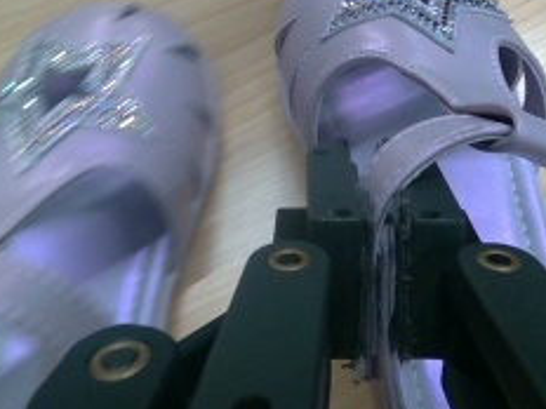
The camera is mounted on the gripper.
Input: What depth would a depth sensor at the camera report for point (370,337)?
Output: 89 mm
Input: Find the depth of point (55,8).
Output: 206 mm
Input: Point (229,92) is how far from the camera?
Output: 189 mm
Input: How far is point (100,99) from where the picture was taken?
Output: 137 mm
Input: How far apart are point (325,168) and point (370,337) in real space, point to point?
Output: 33 mm
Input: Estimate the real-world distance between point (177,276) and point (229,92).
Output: 70 mm
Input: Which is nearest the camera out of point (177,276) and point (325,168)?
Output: Point (325,168)
